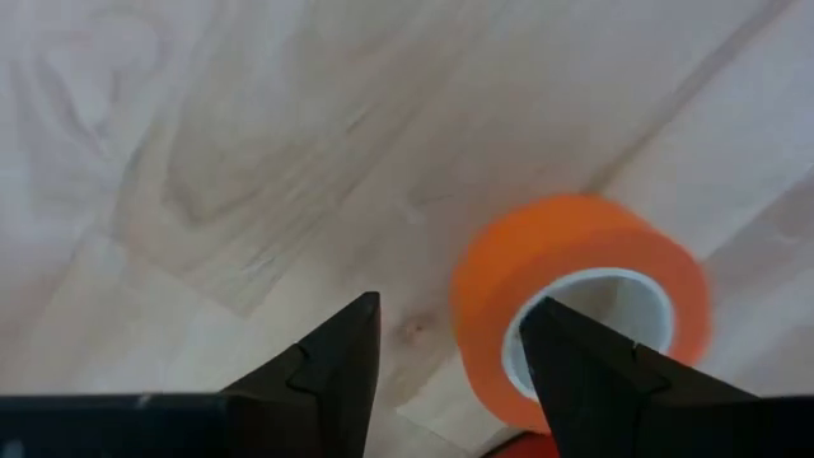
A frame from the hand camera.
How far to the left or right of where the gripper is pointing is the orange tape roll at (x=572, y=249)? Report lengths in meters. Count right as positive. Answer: 0.026
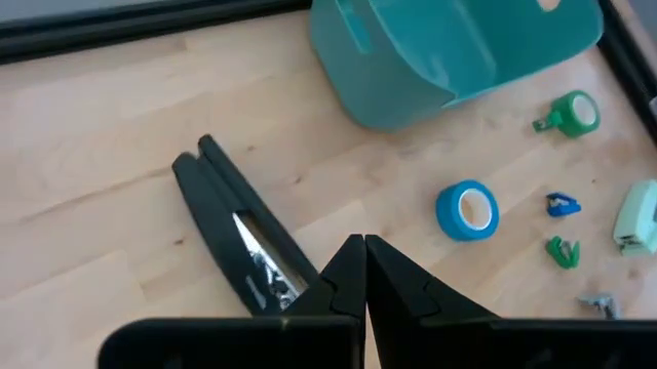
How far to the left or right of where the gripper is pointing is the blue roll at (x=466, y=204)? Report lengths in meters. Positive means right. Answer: 0.133
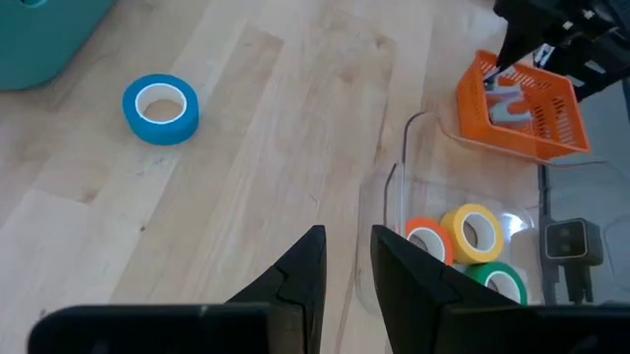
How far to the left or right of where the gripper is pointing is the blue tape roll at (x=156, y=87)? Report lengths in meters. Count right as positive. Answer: -0.159
